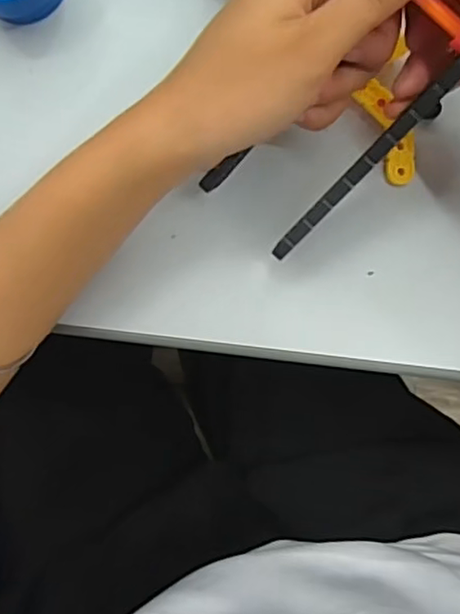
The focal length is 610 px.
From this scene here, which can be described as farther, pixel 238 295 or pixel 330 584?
pixel 330 584

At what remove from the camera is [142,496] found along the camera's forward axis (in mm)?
486

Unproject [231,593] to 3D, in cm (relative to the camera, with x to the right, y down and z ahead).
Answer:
(0.0, 16.3, 36.3)

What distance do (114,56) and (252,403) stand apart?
0.286 metres

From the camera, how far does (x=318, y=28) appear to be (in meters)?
0.221

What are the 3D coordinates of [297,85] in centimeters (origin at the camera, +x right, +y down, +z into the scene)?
(2.6, -8.5, 23.1)

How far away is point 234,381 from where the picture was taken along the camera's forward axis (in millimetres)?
499

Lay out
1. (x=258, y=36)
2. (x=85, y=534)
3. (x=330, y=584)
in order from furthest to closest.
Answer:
(x=85, y=534), (x=330, y=584), (x=258, y=36)

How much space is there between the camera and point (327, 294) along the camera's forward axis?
0.316 meters

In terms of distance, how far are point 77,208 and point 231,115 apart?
72 mm

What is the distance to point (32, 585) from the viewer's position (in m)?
0.489

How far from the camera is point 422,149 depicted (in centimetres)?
31.6

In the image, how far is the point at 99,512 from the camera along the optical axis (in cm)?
48.2

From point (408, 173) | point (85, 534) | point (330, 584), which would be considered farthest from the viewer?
point (85, 534)

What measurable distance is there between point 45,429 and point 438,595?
0.992ft

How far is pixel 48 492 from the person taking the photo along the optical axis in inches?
19.08

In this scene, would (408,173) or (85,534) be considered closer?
(408,173)

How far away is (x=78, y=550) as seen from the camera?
0.474 m

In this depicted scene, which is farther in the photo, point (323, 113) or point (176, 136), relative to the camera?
point (323, 113)

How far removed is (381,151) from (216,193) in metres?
0.087

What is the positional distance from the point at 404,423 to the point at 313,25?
0.331 m

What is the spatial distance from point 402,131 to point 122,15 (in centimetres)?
16.7

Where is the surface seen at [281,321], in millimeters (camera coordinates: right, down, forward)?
(26, 7, 318)
